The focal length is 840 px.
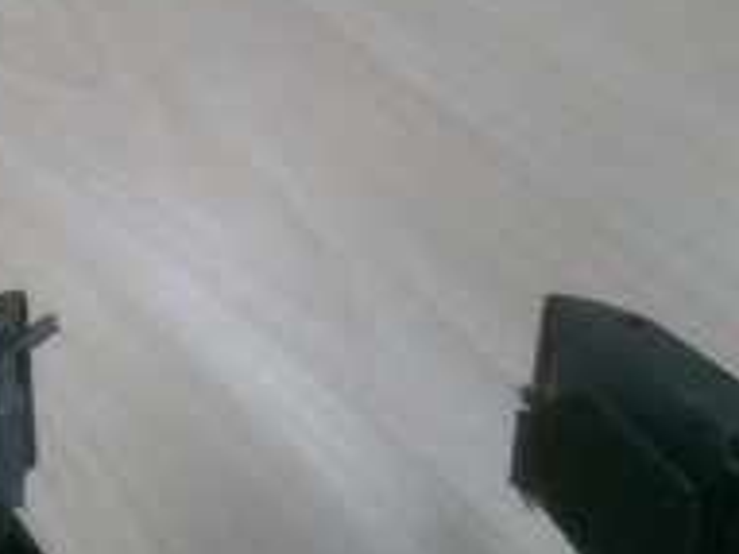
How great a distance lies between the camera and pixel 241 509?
0.13 m

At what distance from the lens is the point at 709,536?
0.07m

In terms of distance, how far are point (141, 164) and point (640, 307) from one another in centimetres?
9.3

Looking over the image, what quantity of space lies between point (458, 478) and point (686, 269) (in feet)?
0.18

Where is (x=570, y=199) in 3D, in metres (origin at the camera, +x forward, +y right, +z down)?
(0.161, 0.035, -0.014)

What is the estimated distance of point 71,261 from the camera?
5.81 inches

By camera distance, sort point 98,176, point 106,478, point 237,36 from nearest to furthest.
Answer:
point 106,478
point 98,176
point 237,36

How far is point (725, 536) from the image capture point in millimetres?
68

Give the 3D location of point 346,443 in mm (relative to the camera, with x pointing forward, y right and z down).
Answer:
(133, -4, 26)

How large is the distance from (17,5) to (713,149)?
14.8 centimetres

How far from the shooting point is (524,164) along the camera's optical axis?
0.17 metres

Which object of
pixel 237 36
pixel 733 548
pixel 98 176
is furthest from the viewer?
pixel 237 36

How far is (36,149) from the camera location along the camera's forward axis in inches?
6.33

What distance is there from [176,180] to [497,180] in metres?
0.06

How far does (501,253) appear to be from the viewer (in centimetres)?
15.4

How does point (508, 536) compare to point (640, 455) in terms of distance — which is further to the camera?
point (508, 536)

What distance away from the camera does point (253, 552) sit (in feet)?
0.41

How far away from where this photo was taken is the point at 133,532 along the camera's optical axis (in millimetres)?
123

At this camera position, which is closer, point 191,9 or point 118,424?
point 118,424

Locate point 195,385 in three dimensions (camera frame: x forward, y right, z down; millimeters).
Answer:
(137, -29, 18)

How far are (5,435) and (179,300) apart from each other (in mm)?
60

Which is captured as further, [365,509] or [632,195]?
[632,195]

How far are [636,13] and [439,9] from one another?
4.0cm
